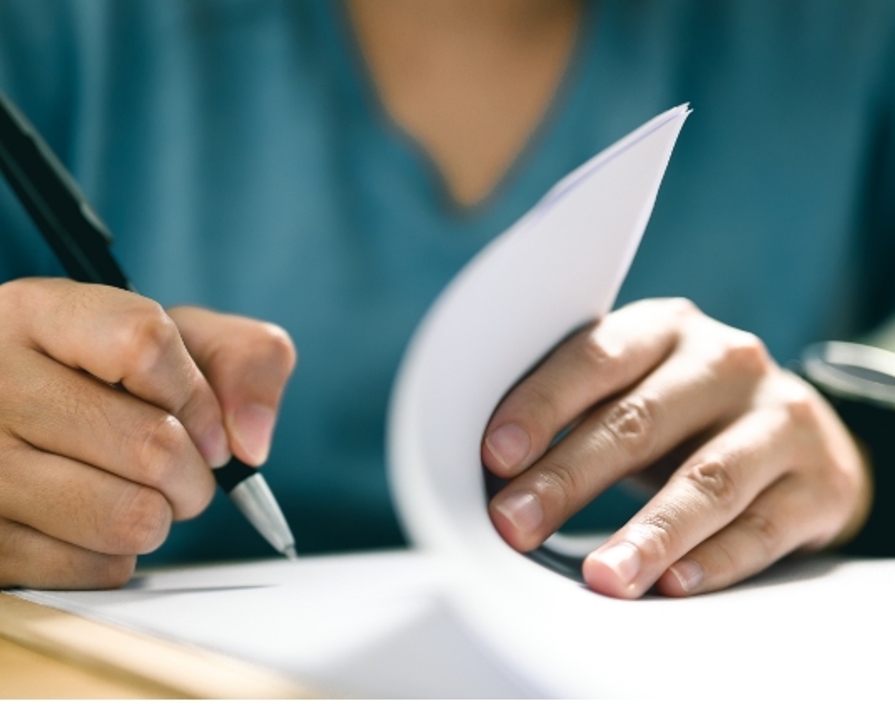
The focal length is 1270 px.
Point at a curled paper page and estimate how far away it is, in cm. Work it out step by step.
Position in the image: (513, 329)
Endpoints: (403, 520), (680, 106)
Apparent span = √((680 - 403)² + (520 - 106)²) = 498 px
True span ≈ 13.7 cm
Depth = focal length × true span / apparent span = 1270 × 13.7 / 498 = 34.9 cm
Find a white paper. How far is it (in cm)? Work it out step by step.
Position in the image: (461, 555)
Endpoints: (27, 595), (889, 568)
Apparent span = √((889 - 27)² + (595 - 568)²) = 862 px
True span ≈ 23.3 cm
Depth = focal length × true span / apparent span = 1270 × 23.3 / 862 = 34.3 cm
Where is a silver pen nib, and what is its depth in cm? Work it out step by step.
Position in the image: (264, 513)
Endpoints: (242, 481), (293, 558)
Apparent span = √((293 - 242)² + (558 - 481)²) = 92 px
True span ≈ 2.8 cm
Depth = focal length × true span / apparent span = 1270 × 2.8 / 92 = 38.7 cm
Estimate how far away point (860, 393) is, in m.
0.503
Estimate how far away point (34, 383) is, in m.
0.373
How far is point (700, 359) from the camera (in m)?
0.435
